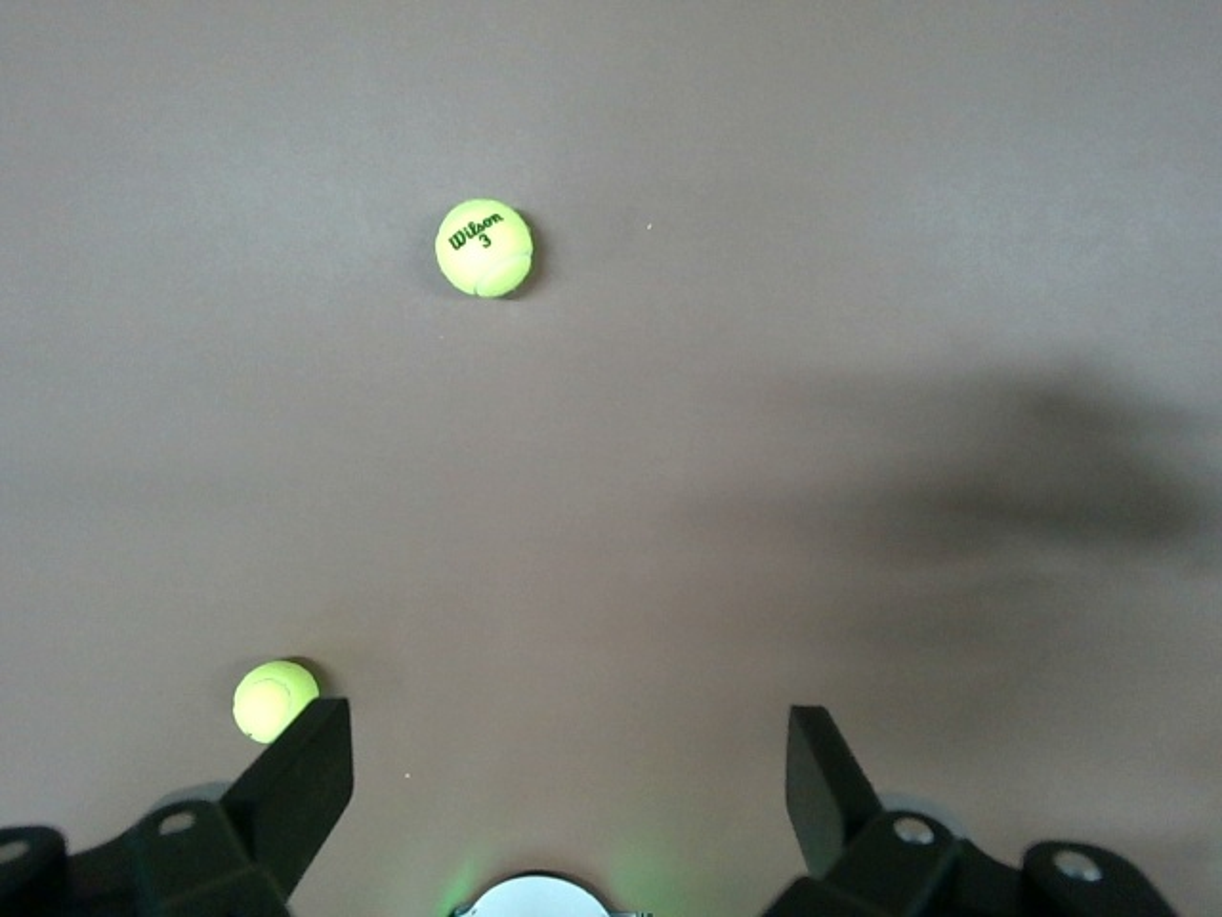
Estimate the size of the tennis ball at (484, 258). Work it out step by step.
Actual size ≈ 6.7 cm
Opposite edges: (484, 199), (484, 297)
Size in the image = 297 - 199 = 98 px
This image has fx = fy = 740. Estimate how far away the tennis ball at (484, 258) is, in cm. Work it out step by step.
Distance from the camera = focal length * actual size / size in the image = 740 * 6.7 / 98 = 50.6 cm
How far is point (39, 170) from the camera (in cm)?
56.8
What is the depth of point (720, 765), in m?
0.67
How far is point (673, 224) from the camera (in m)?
0.56
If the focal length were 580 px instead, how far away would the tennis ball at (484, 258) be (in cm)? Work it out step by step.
Distance from the camera = focal length * actual size / size in the image = 580 * 6.7 / 98 = 39.7 cm
